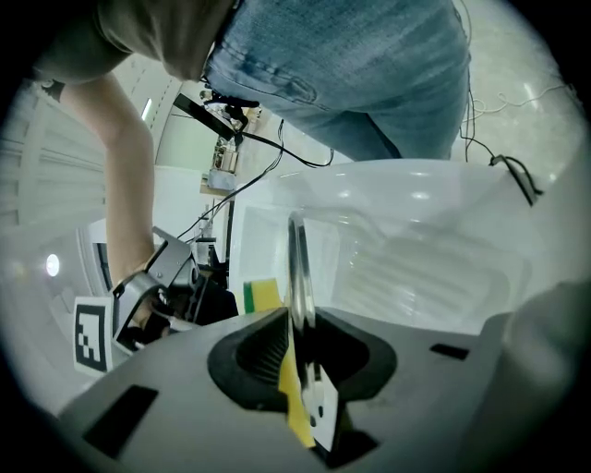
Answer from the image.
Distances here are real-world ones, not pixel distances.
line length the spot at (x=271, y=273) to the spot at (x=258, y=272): 6cm
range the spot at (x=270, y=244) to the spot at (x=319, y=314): 46cm
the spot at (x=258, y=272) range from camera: 54cm
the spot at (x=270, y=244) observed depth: 53cm
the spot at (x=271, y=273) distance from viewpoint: 57cm
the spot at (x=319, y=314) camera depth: 9cm
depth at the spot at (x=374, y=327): 6cm
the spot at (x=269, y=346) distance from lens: 7cm
